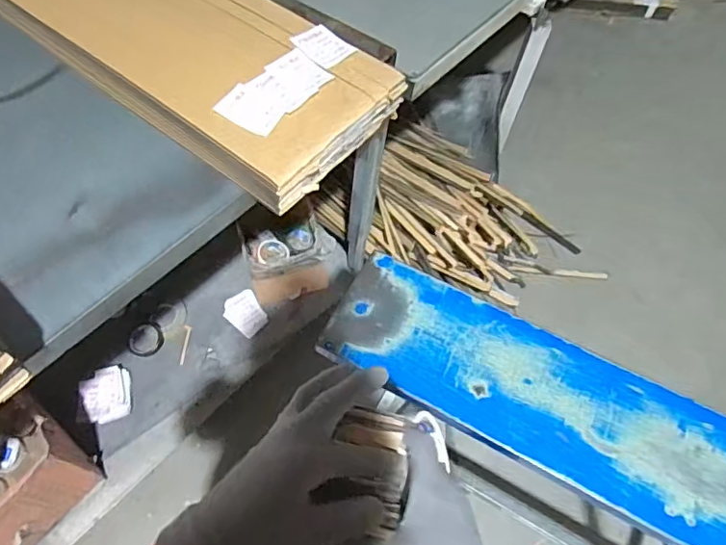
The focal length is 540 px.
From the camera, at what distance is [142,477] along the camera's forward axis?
4.269 feet

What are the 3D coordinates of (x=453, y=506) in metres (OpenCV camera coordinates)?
(0.068, 0.183, 0.440)

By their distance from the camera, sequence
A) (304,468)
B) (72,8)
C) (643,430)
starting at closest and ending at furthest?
(304,468) → (643,430) → (72,8)

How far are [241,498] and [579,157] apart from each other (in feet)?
6.741

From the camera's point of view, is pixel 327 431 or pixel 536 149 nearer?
pixel 327 431

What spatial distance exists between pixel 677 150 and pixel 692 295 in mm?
550

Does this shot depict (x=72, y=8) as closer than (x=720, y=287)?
Yes

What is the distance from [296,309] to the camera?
152.3 cm

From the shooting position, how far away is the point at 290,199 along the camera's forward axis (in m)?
0.850

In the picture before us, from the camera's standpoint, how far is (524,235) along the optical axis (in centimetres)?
181.1

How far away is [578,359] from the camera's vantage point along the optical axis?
29.97 inches

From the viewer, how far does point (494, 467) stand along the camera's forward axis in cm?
150.6

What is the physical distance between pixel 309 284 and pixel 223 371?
33.6cm

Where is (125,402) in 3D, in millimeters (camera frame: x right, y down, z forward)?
(-623, 341, 1348)

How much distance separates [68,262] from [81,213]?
10.0cm

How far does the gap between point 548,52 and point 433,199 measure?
2.954 feet

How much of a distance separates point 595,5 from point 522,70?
101.9 cm

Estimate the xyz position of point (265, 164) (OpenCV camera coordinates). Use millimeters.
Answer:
(-155, -168, 823)

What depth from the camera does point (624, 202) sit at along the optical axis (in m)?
2.054

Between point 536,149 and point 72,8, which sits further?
point 536,149

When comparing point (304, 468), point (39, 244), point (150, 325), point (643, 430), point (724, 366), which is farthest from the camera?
point (724, 366)

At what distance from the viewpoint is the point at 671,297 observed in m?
1.825

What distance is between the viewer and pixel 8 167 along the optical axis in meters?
0.868
